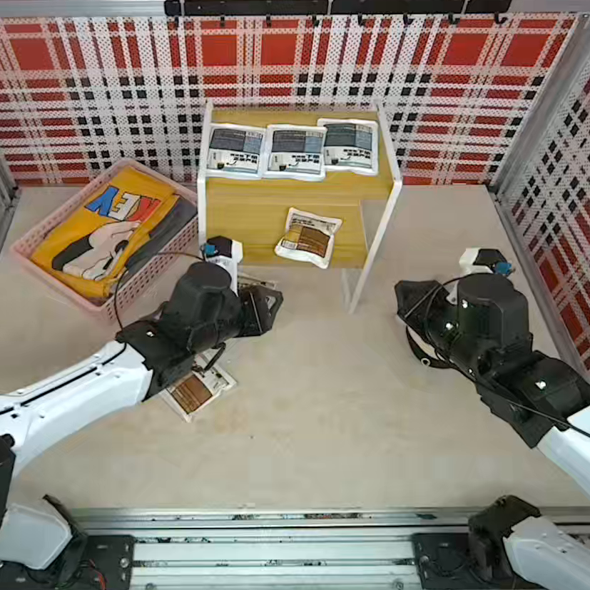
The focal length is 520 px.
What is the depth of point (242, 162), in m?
0.796
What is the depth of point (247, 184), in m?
0.789
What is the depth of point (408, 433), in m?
0.877
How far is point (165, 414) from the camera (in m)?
0.892
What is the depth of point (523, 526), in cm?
63.9
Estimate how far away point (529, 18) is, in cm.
96.3
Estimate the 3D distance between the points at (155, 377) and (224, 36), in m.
0.671
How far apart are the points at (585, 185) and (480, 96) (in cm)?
27.0
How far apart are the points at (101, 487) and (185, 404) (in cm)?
17.9
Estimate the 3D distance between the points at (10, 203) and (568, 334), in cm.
124.9
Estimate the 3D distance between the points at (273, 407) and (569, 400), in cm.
48.8
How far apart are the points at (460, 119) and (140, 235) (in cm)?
73.6
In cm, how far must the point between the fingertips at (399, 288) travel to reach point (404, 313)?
11.6
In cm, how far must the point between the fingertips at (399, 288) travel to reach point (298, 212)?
26.0
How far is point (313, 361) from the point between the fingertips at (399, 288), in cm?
26.7
